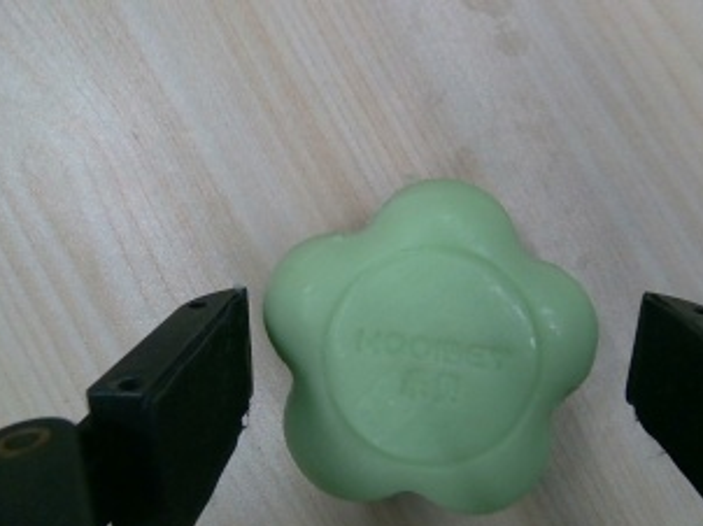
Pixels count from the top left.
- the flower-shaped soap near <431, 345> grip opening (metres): 0.062
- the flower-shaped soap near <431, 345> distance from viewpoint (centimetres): 9.0
